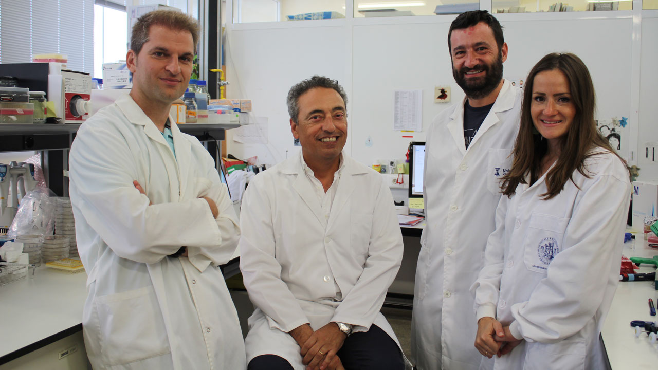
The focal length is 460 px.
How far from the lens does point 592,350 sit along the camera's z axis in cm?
129

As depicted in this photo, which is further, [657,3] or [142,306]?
[657,3]

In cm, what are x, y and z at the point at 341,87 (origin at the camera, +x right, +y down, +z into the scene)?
(5, -42, 197)

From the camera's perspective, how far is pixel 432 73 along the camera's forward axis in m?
3.96

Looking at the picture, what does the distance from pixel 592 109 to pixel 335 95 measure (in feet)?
3.00

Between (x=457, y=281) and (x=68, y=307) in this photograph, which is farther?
(x=457, y=281)

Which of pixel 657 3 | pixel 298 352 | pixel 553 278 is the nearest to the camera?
pixel 553 278

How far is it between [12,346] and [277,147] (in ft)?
10.9

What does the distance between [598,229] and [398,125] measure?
115 inches

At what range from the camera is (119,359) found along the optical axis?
1289 millimetres

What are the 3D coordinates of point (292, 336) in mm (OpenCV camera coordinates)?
(-129, 539, 1638)

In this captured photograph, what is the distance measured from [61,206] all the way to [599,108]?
3.74 meters

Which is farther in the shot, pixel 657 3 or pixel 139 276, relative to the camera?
pixel 657 3

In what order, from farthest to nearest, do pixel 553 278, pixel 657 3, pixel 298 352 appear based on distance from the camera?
pixel 657 3
pixel 298 352
pixel 553 278

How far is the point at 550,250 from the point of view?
133 cm

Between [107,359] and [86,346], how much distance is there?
97 mm

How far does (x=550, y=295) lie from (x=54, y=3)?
396 centimetres

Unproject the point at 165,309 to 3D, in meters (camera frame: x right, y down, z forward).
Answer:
(-0.47, 0.36, 1.33)

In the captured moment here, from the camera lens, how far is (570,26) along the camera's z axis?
146 inches

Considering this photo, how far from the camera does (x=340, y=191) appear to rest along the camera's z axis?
1854mm

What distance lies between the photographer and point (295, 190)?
72.2 inches

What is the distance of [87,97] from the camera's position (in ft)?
6.43

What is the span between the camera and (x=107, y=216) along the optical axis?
1274mm
